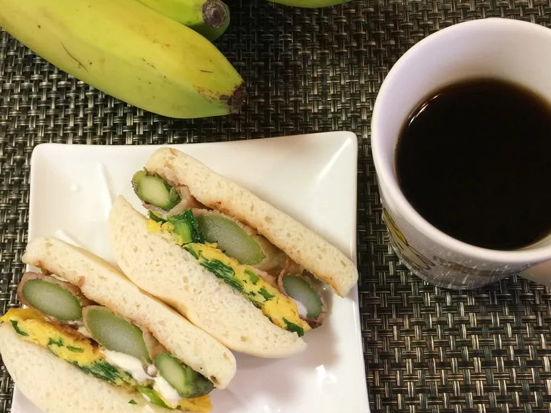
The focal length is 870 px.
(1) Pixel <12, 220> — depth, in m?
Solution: 0.401m
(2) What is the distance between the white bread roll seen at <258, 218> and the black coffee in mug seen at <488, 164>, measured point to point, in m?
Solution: 0.098m
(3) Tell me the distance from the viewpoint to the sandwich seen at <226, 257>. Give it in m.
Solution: 0.364m
